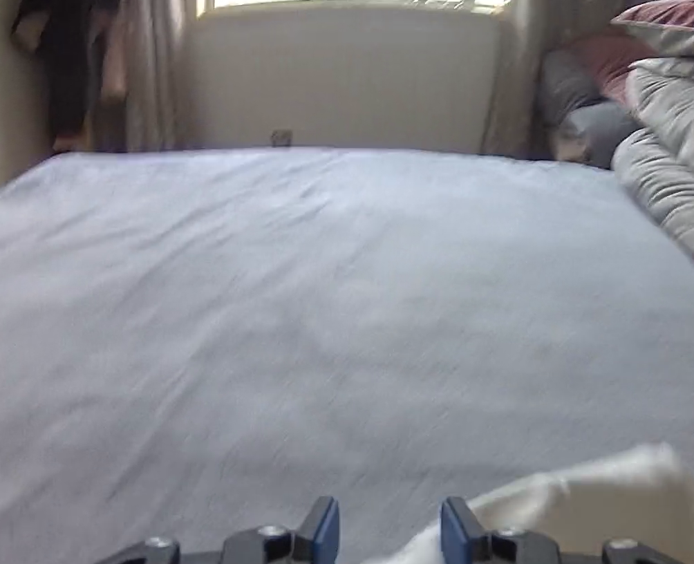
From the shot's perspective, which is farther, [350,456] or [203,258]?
[203,258]

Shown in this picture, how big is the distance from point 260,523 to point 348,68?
2.150 metres

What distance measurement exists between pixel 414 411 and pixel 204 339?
0.197m

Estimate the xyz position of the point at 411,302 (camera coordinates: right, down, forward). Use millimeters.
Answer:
(62, 19, 494)

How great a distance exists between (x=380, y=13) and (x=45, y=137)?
60.68 inches

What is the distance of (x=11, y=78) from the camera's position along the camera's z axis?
1708mm

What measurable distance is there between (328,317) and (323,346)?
5.2cm

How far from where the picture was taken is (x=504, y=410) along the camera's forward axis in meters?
0.341

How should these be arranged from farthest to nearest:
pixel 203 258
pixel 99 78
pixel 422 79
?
pixel 422 79, pixel 99 78, pixel 203 258

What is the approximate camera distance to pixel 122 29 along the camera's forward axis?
181.9 cm

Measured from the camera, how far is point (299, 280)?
0.543 meters

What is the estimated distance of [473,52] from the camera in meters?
2.042

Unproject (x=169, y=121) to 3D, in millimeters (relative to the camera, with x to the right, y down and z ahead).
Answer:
(-769, -722, 2096)

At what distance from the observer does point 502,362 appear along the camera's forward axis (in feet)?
1.302

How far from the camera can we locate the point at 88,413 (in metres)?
0.340

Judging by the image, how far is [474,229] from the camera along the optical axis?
0.705 meters

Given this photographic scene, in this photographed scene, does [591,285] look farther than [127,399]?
Yes
